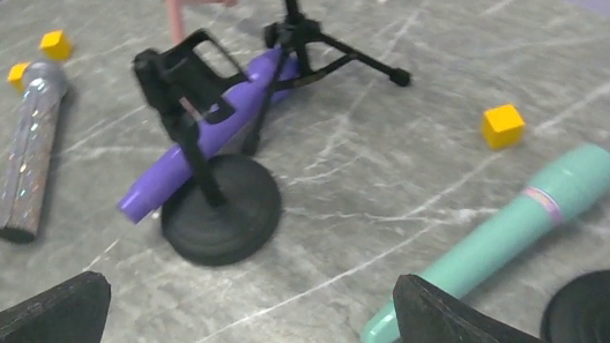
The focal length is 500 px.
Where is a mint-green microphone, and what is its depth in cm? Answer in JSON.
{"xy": [572, 184], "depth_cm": 37.2}
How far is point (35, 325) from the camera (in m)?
0.106
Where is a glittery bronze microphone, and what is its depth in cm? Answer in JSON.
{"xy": [44, 80], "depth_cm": 57.2}
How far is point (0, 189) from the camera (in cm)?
55.7
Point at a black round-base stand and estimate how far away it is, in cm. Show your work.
Pixel: (215, 236)
Endpoints: (180, 255), (269, 172)
Span in the image = sqrt((269 - 180)**2 + (255 - 172)**2) = 122 px
Real span ~ 11.3 cm
Depth = focal length * real span / span in the image = 500 * 11.3 / 122 = 46.3 cm
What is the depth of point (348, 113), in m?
0.503
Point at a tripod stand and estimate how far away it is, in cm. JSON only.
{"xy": [292, 34], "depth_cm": 45.5}
